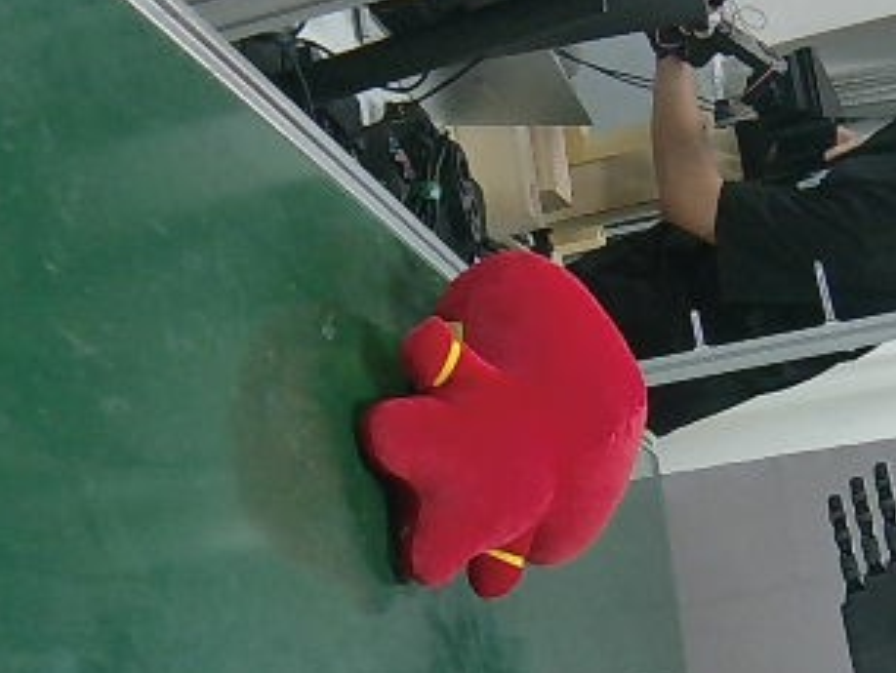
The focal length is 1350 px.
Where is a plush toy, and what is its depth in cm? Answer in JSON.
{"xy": [513, 452], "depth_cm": 63.6}
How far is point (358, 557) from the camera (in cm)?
57.1
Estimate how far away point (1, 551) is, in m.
0.327
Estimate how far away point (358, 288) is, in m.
0.624
